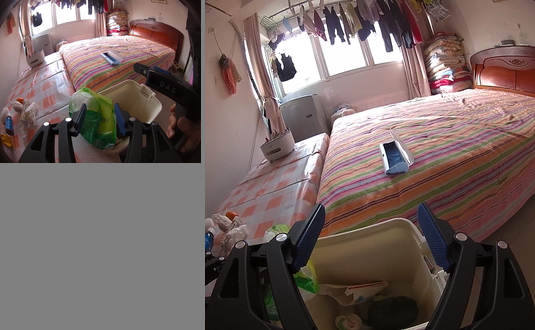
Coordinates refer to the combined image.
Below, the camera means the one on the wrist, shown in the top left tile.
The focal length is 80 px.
I'm trying to figure out if the green plastic bag @ (95,112) or the cream trash bin @ (156,104) is closer to the camera. Which? Answer: the green plastic bag
I'm trying to figure out if the striped bed @ (125,60) or the checked table @ (41,87) is closer to the camera. Which? Answer: the checked table
I'm trying to figure out if the spot at (85,29) or the spot at (61,137) is closer to the camera. Which? Answer: the spot at (61,137)
I'm trying to figure out if the spot at (162,86) or the spot at (50,50) is closer to the camera. Which? Answer: the spot at (162,86)
I'm trying to figure out if the spot at (117,37) or the spot at (46,121) is closer to the camera. Which? Answer: the spot at (46,121)
Could you check if the spot at (137,78) is closer to the camera than 0.9 m? Answer: yes
What's the spatial distance between the checked table @ (41,87) and the green plastic bag @ (95,112)? Answer: ~0.336 m
how far apart the spot at (162,86) and the striped bed @ (125,60) Answer: ~0.378 m
